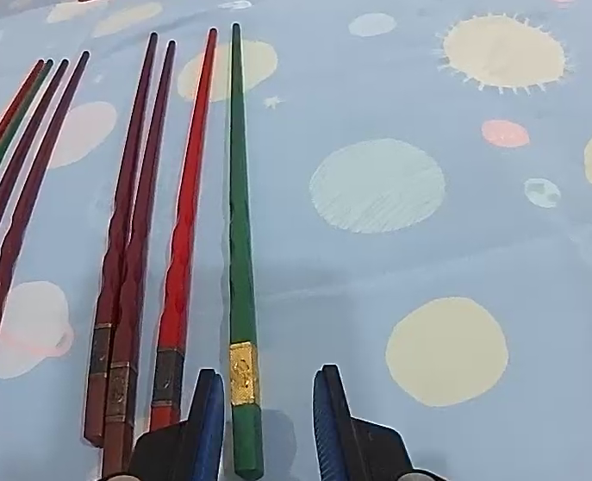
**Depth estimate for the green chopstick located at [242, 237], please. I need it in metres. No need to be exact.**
0.18 m

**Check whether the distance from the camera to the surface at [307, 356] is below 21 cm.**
yes

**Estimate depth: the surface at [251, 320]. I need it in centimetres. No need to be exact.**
16 cm

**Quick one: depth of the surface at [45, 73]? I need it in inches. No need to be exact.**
12 in

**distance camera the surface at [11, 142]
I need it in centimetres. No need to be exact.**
26 cm

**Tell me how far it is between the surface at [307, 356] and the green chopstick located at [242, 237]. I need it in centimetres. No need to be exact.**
5 cm

